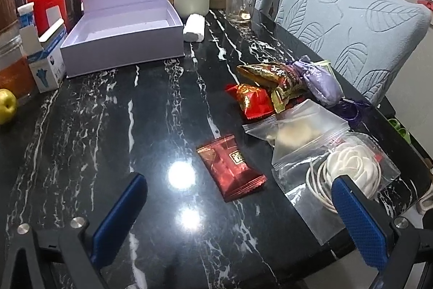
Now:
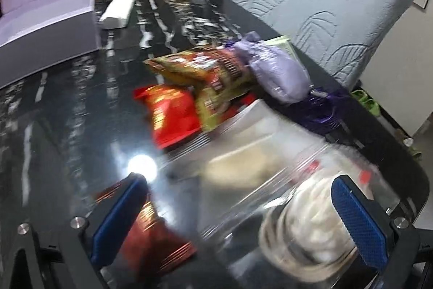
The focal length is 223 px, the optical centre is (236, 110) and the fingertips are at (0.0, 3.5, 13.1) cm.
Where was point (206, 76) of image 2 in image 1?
[279, 80]
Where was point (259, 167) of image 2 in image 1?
[307, 136]
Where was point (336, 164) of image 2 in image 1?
[355, 143]
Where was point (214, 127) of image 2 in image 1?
[280, 111]
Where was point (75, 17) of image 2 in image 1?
[170, 28]
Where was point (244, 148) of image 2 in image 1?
[298, 125]
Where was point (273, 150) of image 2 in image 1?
[316, 127]
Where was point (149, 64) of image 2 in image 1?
[240, 69]
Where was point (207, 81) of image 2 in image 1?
[279, 83]
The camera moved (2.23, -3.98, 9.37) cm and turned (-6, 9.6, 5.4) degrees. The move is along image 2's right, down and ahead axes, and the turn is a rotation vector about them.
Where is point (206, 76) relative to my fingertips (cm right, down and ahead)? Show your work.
Same point in image 1: (279, 80)
Lens distortion: small
With the camera's turn undone = (279, 80) rotated by (6, -9.6, -5.4) degrees = (238, 54)
Disparity in x = 238 - 206 = 32 px
Pixels from centre = 238 - 236 = 2 px
Depth = (focal length * move right - pixels from centre * move ahead) / disparity = (223 * 2.23 - 2 * 9.37) / 32 = (497.29 - 18.74) / 32 = 478.55 / 32 = 15.0 cm
Right of the camera = (x - centre x) * depth / focal length = (206 - 236) * 15.0 / 223 = -2.0 cm
Down from the camera = (y - centre y) * depth / focal length = (76 - 110) * 15.0 / 223 = -2.3 cm
From the fingertips = (right, down, depth) - fingertips = (-2.0, -2.3, 15.0) - (0.0, 3.5, 13.1) = (-2.0, -5.8, 1.9) cm
Would closing now pinch that exact spot? no
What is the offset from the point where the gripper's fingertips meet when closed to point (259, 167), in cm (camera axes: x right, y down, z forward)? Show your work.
Same point in image 1: (307, 136)
Lens distortion: small
With the camera's turn undone = (307, 136) rotated by (6, -9.6, -5.4) degrees = (268, 107)
Disparity in y = 107 - 167 = -60 px
Pixels from centre = 107 - 110 = -3 px
Depth = (focal length * move down - pixels from centre * move ahead) / disparity = (223 * (-3.98) - (-3) * 9.37) / (-60) = (-887.54 - (-28.11)) / (-60) = -859.43 / (-60) = 14.3 cm
Right of the camera = (x - centre x) * depth / focal length = (259 - 236) * 14.3 / 223 = 1.5 cm
Down from the camera = (y - centre y) * depth / focal length = (167 - 110) * 14.3 / 223 = 3.7 cm
From the fingertips = (right, down, depth) - fingertips = (1.5, 3.7, 14.3) - (0.0, 3.5, 13.1) = (1.5, 0.2, 1.2) cm
Would closing now pinch that exact spot? maybe
